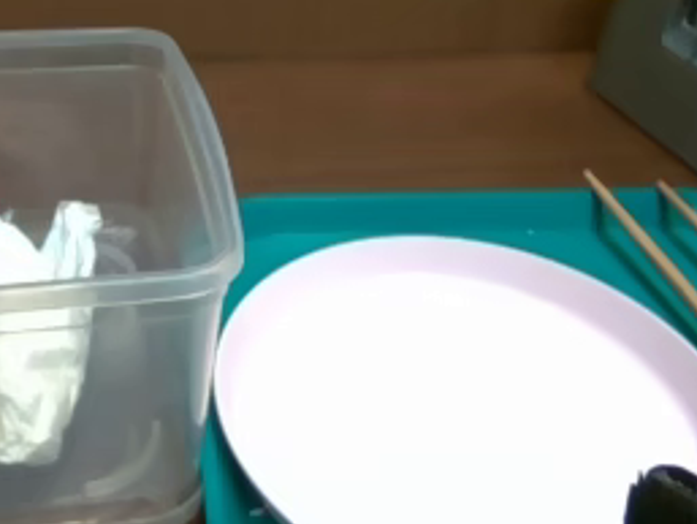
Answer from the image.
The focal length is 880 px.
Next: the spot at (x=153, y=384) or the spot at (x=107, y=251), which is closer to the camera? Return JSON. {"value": "spot at (x=153, y=384)"}
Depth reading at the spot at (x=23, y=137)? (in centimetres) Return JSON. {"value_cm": 36.7}
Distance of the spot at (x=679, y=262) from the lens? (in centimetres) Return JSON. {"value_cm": 44.3}
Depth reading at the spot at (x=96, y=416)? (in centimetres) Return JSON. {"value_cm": 26.5}
